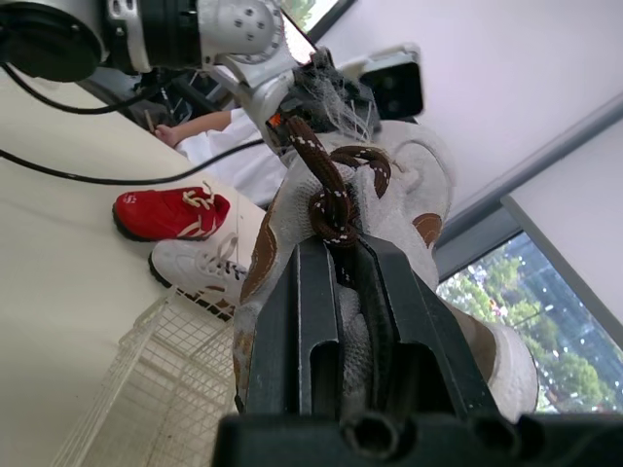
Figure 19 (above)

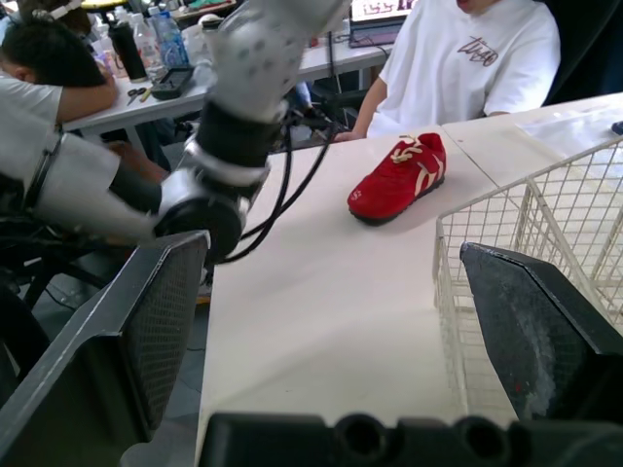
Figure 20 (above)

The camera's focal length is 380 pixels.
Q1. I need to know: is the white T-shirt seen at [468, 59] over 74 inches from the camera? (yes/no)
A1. no

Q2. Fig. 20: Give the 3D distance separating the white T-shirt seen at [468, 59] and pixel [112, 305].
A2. Straight line: 39.0 inches.

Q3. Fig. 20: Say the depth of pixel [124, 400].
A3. I'd say 2.6 inches.

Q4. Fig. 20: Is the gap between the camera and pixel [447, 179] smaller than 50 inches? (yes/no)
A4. yes

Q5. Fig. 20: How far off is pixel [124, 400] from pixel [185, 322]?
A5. I get 0.9 inches.

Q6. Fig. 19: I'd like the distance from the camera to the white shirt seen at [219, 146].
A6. I'd say 41.8 inches.

